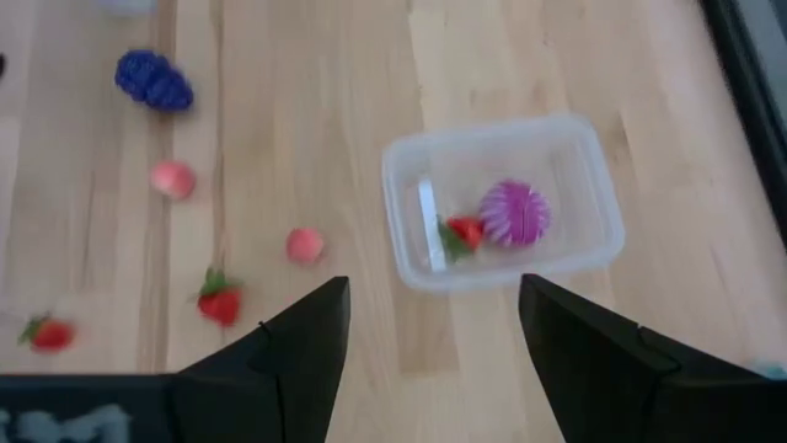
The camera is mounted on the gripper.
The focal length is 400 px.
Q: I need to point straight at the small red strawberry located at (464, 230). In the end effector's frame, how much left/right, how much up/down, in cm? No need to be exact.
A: right: 4 / down: 6
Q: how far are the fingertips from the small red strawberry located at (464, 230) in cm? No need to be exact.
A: 21
